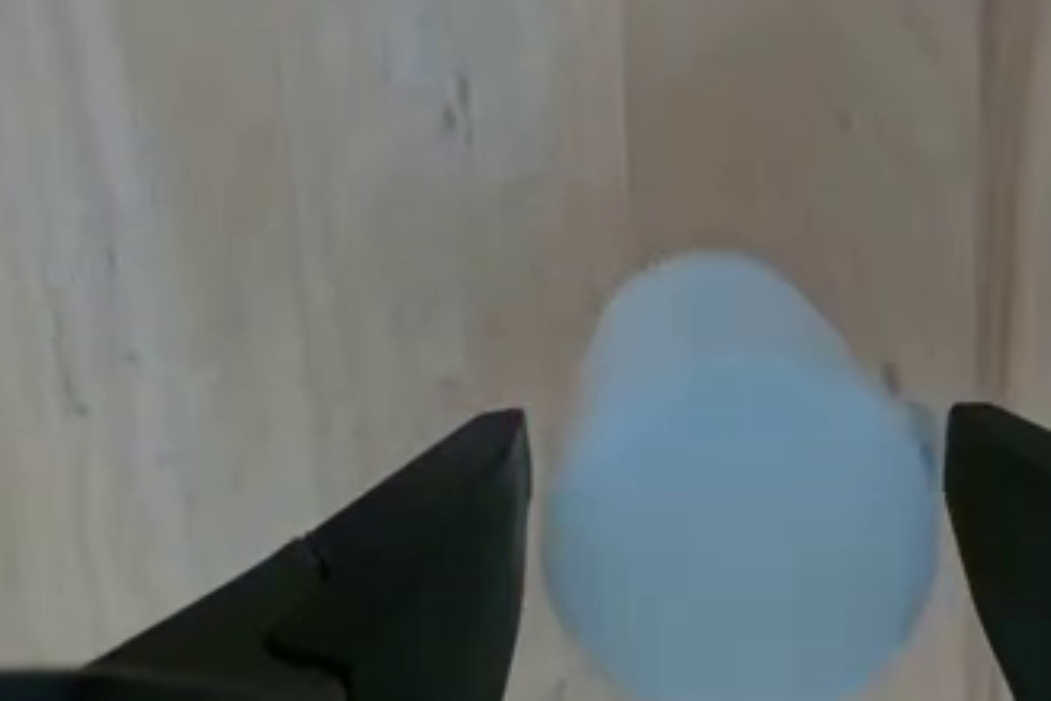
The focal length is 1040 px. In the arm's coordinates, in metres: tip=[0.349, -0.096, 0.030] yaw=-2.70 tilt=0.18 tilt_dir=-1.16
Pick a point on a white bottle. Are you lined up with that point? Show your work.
White bottle: at (731, 535)
Where the gripper would land: (741, 441)
Gap right in the picture ≈ -0.003 m
Gap up in the picture ≈ 0.003 m
Picture right, in the arm's axes = (cos(yaw), sin(yaw)) = (cos(-2.70), sin(-2.70)) = (-0.904, -0.427)
Picture up, in the arm's axes = (-sin(yaw), cos(yaw)) = (0.427, -0.904)
Move = gap right * picture right + gap up * picture up = -0.003 * (-0.904, -0.427) + 0.003 * (0.427, -0.904) = (0.004, -0.001) m
New position = tip + move = (0.349, -0.096) + (0.004, -0.001) = (0.353, -0.097) m
Distance to move = sqrt(0.004^2 + (-0.001)^2) = 0.004 m
Lined up (within 0.02 m)? 0.004 < 0.02, so yes
